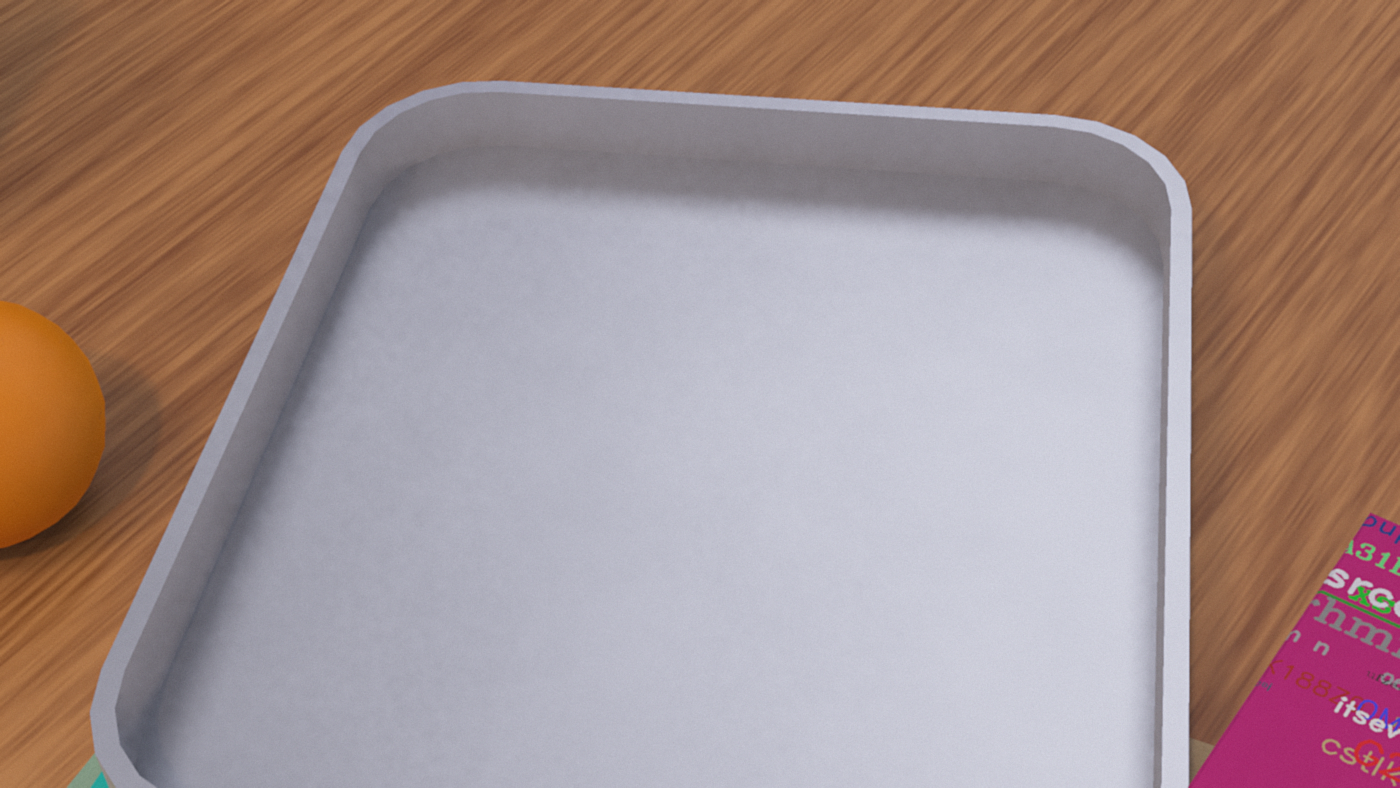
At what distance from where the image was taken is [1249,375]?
0.528m

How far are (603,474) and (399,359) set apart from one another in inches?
2.72

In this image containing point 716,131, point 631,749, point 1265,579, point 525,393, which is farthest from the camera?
point 716,131

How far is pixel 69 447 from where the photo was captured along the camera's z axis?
483 mm

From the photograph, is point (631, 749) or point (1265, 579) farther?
point (1265, 579)

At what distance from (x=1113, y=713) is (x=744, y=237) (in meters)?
0.179

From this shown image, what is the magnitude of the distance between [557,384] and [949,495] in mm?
104

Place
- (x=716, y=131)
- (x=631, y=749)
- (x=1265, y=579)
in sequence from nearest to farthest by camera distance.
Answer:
(x=631, y=749) → (x=1265, y=579) → (x=716, y=131)

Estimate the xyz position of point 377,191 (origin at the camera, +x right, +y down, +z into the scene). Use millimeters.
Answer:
(-90, -56, 589)

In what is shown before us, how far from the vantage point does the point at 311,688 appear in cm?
46.7

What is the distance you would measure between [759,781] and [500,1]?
1.015 feet

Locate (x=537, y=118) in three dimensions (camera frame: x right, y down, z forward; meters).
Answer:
(-0.046, -0.078, 0.595)

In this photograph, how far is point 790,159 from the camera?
590 mm

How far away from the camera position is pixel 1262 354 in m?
0.533

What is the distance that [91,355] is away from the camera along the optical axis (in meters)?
0.554

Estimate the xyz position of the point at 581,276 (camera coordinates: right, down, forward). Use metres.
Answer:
(-0.031, -0.031, 0.561)

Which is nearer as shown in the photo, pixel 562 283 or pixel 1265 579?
pixel 1265 579

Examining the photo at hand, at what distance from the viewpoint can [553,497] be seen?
504 millimetres

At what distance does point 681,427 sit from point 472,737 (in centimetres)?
10.2

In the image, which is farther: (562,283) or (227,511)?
(562,283)

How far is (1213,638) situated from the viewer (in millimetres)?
469

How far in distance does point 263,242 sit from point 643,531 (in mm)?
157

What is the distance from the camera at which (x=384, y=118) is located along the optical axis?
584 millimetres
